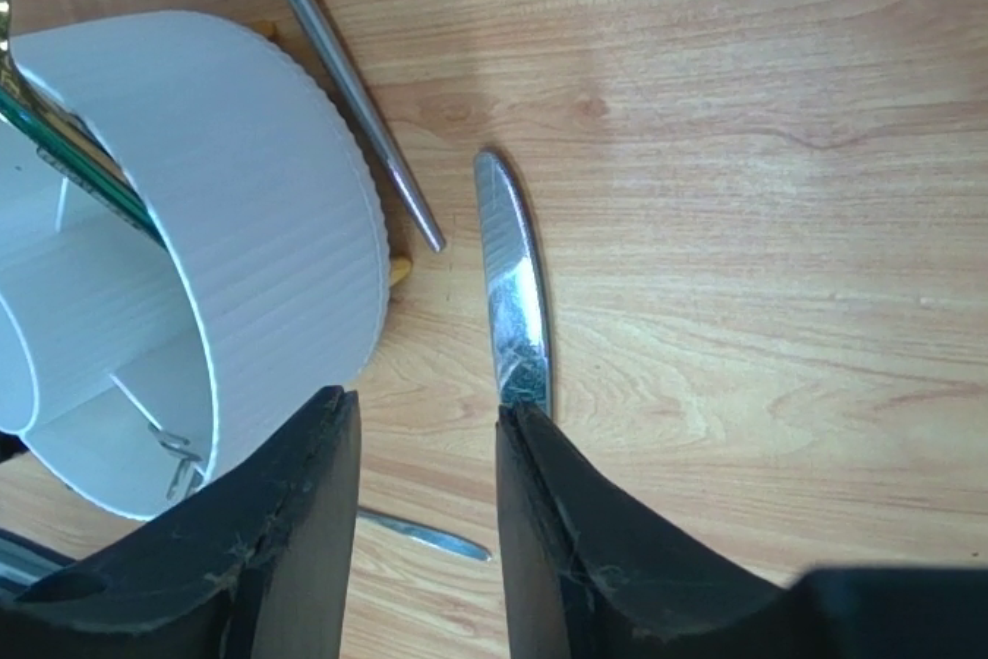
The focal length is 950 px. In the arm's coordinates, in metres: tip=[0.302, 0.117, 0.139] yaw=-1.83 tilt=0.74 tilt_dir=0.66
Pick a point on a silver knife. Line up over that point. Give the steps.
Silver knife: pixel (508, 240)
Where the gripper would land: (723, 180)
Offset right in the image: about -0.062 m
Offset up in the image: about -0.031 m
Image right, in the arm's axes = (cos(yaw), sin(yaw)) = (cos(-1.83), sin(-1.83)) = (-0.256, -0.967)
Image up, in the arm's axes = (-sin(yaw), cos(yaw)) = (0.967, -0.256)
Move = offset right * image right + offset up * image up = -0.062 * (-0.256, -0.967) + (-0.031) * (0.967, -0.256) = (-0.014, 0.068) m
Target = tip + move = (0.302, 0.117) + (-0.014, 0.068) = (0.288, 0.185) m
Distance to move = sqrt((-0.014)^2 + 0.068^2) = 0.069 m
Lined up already (within 0.02 m)? 0.069 >= 0.02, so no
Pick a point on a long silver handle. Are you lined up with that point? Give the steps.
Long silver handle: pixel (306, 9)
Where the gripper would land: (723, 180)
Offset right in the image: about -0.134 m
Offset up in the image: about 0.031 m
Image right, in the arm's axes = (cos(yaw), sin(yaw)) = (cos(-1.83), sin(-1.83)) = (-0.256, -0.967)
Image up, in the arm's axes = (-sin(yaw), cos(yaw)) = (0.967, -0.256)
Move = offset right * image right + offset up * image up = -0.134 * (-0.256, -0.967) + 0.031 * (0.967, -0.256) = (0.064, 0.122) m
Target = tip + move = (0.302, 0.117) + (0.064, 0.122) = (0.366, 0.239) m
Distance to move = sqrt(0.064^2 + 0.122^2) = 0.138 m
Lined up (within 0.02 m)? 0.138 >= 0.02, so no
